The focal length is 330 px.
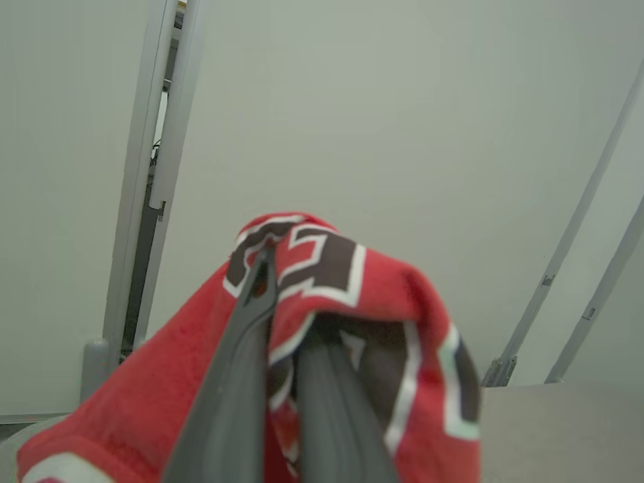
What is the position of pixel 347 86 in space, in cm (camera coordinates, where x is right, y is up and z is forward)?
(4.0, 25.4, 54.5)

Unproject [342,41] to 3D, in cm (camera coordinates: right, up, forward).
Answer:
(3.1, 31.1, 51.4)

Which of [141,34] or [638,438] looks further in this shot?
[638,438]

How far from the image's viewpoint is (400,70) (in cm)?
57.2

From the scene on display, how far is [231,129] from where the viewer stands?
1.618ft

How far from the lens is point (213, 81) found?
458 millimetres

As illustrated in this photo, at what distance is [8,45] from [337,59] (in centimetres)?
44.3

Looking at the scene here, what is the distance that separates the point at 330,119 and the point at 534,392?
0.58 metres

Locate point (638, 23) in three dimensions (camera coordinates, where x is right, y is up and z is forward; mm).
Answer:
(725, 500, 774)

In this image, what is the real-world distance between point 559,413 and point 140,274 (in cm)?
70.6

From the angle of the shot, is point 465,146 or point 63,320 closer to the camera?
point 63,320

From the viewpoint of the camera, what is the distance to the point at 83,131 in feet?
1.34

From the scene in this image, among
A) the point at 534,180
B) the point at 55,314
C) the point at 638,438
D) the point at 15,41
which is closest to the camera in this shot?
the point at 15,41

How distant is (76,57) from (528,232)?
1002mm

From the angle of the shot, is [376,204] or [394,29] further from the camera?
[376,204]

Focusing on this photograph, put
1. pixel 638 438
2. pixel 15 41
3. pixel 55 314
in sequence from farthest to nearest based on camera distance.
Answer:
pixel 638 438
pixel 55 314
pixel 15 41

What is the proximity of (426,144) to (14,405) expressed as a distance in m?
0.88

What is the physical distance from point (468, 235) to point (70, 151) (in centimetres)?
78.9

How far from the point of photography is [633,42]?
0.79 metres

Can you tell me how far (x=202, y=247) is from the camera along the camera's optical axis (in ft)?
1.78

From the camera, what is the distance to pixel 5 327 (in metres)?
0.45

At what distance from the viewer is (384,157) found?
2.049ft

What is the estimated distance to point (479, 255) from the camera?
2.757ft
